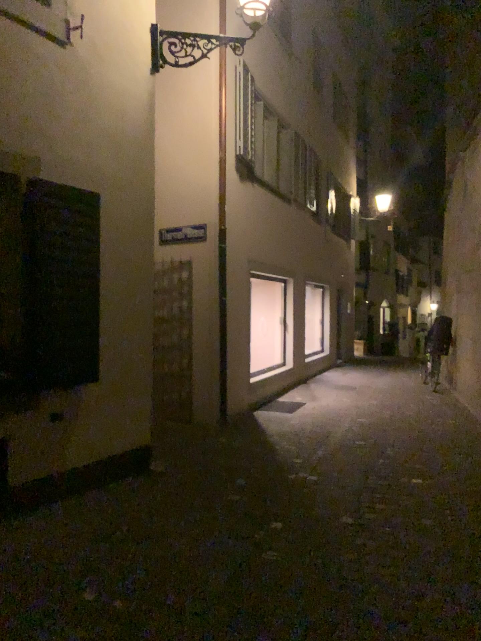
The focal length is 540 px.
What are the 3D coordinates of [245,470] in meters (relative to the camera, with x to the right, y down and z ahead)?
(0.06, 1.44, 4.92)

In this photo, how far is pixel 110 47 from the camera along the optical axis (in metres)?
4.59

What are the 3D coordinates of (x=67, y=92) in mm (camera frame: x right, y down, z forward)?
(-1323, -1701, 4137)

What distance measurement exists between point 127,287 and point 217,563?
248cm

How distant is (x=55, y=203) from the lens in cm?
392

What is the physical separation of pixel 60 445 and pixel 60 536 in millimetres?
813

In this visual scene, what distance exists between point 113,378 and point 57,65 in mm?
2526

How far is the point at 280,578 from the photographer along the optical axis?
121 inches

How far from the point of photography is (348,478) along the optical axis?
4.79 meters

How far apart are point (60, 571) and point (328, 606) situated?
1525 mm

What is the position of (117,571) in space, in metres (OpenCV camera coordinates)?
(-0.71, 1.49, 3.12)

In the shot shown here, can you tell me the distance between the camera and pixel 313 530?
3682 millimetres

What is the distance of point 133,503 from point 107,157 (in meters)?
2.82

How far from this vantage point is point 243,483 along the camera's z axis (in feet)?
15.1

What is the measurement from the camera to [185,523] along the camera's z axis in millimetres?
3791

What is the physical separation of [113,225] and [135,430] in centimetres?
186

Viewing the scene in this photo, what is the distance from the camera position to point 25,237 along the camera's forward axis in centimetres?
388

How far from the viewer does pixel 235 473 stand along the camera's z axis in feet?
15.9
